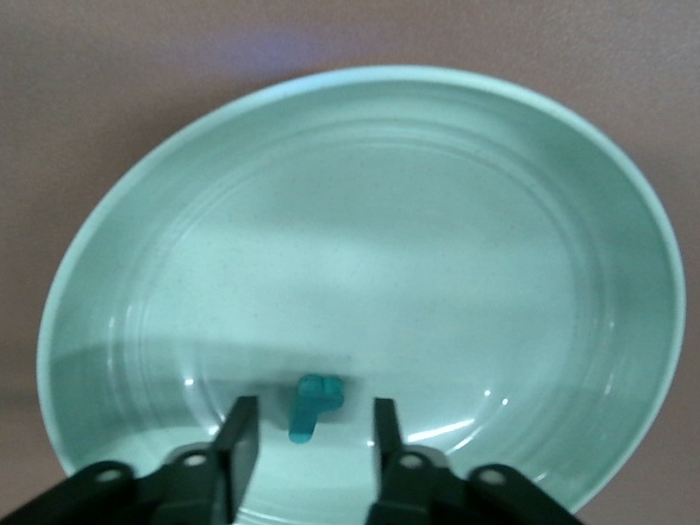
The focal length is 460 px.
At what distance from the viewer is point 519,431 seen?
7.20 inches

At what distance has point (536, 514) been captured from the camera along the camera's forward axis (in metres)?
0.097

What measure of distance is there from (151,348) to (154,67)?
0.085 meters

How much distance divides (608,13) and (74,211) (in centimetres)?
16.6

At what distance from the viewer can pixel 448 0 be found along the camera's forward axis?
0.124 meters

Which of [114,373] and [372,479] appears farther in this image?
[372,479]

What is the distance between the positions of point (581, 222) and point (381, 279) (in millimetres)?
65

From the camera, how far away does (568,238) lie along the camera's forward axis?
0.488 feet

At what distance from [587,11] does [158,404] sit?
18.0 centimetres

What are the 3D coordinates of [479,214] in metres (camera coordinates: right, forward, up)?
(0.041, 0.145, 0.015)

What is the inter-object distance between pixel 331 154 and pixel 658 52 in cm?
10.3

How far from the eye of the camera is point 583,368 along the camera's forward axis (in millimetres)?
170

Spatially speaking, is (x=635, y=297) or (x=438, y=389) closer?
(x=635, y=297)

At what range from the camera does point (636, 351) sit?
0.157 m

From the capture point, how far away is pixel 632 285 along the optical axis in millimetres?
147

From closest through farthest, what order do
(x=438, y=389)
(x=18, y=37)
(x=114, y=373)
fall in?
(x=18, y=37), (x=114, y=373), (x=438, y=389)

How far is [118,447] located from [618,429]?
6.91 inches

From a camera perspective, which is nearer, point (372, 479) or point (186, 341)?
point (186, 341)

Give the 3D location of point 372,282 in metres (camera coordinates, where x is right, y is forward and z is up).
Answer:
(0.007, 0.151, -0.007)

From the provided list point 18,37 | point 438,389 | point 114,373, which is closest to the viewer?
point 18,37

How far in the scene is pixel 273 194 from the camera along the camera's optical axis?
0.134 metres

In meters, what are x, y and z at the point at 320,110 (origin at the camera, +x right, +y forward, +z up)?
(-0.007, 0.114, 0.038)

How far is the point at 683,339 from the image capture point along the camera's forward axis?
18.3 cm
